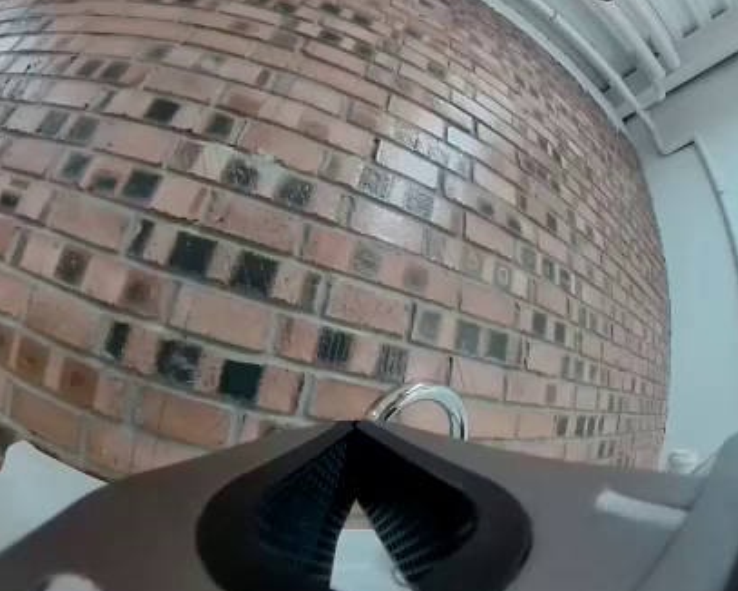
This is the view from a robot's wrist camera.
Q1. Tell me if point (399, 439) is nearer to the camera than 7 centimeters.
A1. no

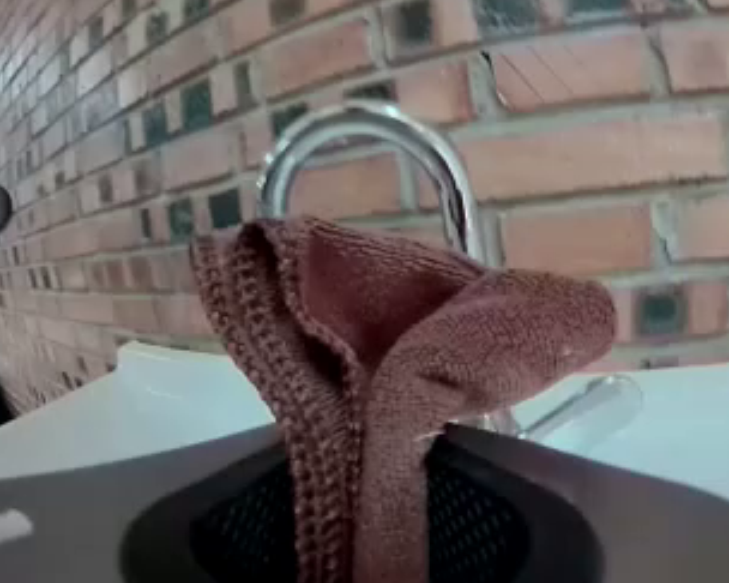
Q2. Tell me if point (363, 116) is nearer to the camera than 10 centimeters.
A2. no

